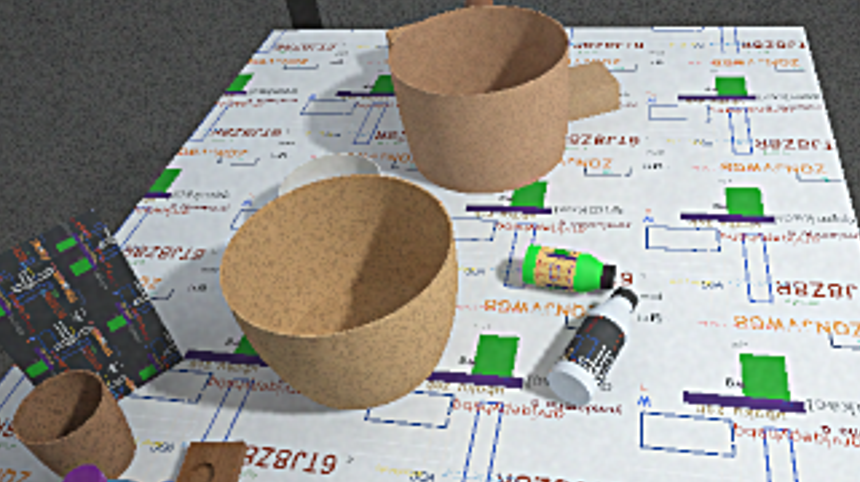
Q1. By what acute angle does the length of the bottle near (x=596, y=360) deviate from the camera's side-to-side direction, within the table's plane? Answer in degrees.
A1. 55

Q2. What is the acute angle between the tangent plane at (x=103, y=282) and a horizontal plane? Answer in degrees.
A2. 90

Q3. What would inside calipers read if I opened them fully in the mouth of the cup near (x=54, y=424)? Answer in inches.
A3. 3

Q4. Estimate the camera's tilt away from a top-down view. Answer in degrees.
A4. 48

